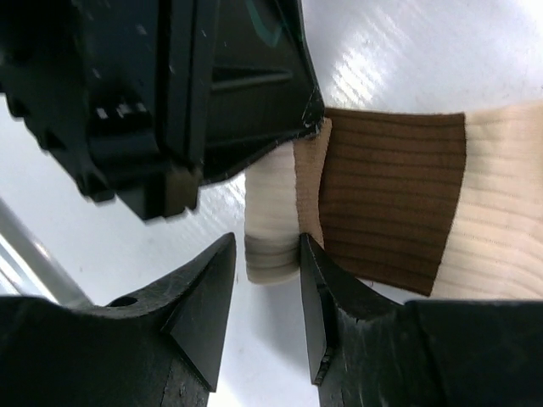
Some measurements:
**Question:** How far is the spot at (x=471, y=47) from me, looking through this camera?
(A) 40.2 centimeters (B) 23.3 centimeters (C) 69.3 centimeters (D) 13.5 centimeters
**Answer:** D

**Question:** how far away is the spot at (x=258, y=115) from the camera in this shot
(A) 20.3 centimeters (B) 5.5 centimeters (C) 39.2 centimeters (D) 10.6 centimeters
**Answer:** D

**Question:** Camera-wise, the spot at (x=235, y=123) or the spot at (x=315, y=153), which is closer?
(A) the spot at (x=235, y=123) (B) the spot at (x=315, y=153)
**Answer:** A

